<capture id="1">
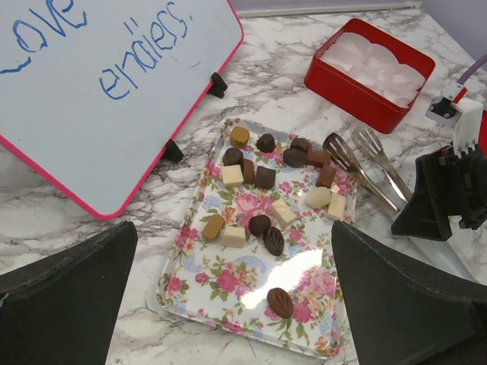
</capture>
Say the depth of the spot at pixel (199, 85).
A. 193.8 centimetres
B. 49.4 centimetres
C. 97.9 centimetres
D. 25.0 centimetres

B

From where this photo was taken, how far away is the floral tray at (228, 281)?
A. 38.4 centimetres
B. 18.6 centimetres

A

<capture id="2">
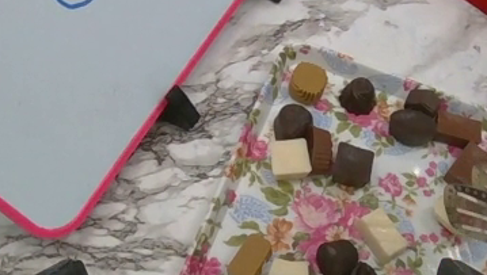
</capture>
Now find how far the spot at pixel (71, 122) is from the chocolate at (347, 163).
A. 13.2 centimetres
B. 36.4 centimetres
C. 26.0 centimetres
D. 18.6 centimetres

D

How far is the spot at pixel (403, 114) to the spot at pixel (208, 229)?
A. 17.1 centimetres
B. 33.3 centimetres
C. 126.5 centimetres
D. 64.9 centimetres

A

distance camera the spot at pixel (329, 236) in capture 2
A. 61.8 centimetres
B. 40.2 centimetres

B

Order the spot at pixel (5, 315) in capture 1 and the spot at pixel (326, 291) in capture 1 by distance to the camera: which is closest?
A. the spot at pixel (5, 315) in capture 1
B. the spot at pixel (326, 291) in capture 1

A

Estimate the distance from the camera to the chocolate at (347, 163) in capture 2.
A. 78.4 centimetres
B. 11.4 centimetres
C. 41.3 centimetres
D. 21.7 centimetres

C

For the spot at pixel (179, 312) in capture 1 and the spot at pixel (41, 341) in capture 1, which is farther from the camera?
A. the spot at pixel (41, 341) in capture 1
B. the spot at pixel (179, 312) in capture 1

B

